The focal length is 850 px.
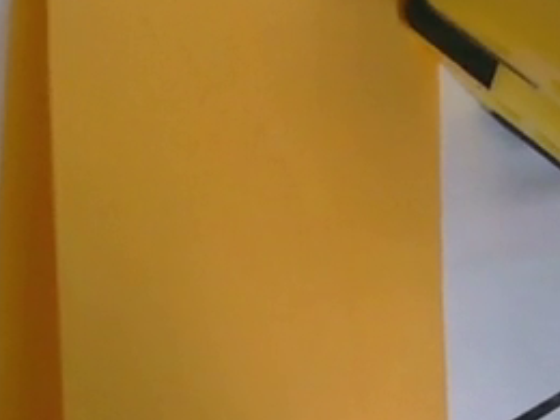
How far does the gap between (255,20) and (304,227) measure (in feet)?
0.111

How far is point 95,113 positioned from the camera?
112mm

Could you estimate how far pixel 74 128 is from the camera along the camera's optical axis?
0.358 ft

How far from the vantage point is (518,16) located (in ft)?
0.370

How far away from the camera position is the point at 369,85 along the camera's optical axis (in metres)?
0.158

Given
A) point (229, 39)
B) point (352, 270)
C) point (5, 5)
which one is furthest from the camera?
point (352, 270)

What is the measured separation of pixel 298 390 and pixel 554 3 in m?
0.070

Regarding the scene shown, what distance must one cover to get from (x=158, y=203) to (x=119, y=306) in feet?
0.051

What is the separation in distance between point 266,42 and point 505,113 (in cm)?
6.1

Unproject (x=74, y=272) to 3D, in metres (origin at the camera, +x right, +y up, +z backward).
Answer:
(-0.026, -0.008, -0.108)

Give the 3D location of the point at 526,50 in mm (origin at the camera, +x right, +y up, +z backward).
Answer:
(31, 19, -112)

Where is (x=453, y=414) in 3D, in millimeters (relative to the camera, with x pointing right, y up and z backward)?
(37, -44, -181)

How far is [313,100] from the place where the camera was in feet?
0.478

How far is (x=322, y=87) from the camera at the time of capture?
148mm

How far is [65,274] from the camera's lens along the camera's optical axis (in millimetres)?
107

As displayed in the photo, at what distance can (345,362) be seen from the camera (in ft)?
0.496

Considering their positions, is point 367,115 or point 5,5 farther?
point 367,115

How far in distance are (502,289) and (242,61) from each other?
0.312ft

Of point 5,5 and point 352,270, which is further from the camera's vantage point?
point 352,270

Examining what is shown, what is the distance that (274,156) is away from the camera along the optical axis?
0.138m

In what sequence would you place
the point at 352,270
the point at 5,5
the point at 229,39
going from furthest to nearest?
the point at 352,270 > the point at 229,39 > the point at 5,5

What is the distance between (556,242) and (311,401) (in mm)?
102

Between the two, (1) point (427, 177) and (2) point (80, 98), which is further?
(1) point (427, 177)
